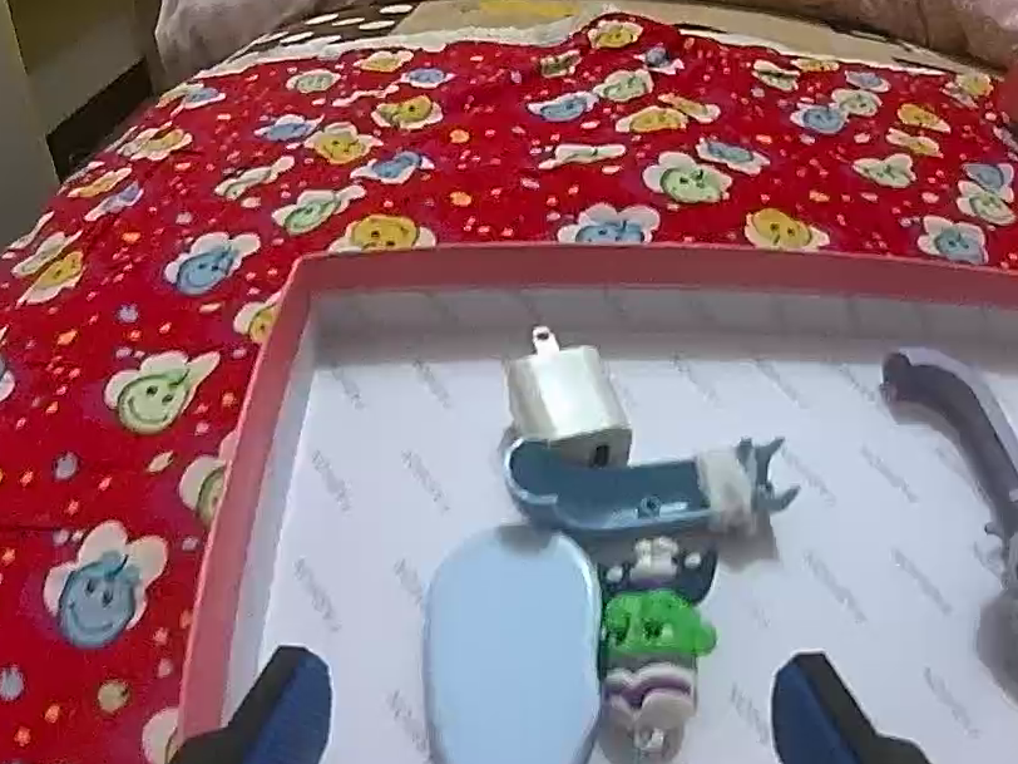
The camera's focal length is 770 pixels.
<question>Width of the white charger at pixel 562,399 please. (in m) Just the number.</question>
<answer>0.038</answer>
<question>What's the spatial distance between the white charger at pixel 562,399 and the pink shallow box at pixel 366,444 (m)? Just the number.</question>
<answer>0.061</answer>
